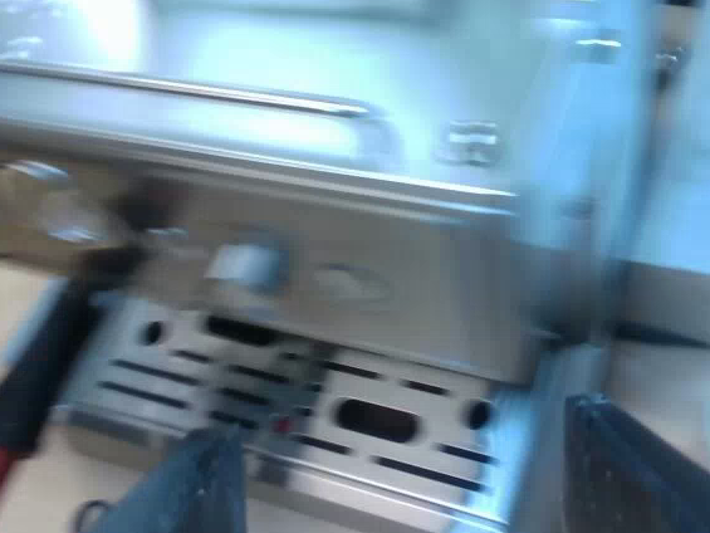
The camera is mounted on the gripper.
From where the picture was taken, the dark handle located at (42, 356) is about 346 mm away.
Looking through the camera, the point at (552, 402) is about 420 mm away.
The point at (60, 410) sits 491 mm from the camera.
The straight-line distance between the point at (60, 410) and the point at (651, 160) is 395 mm.
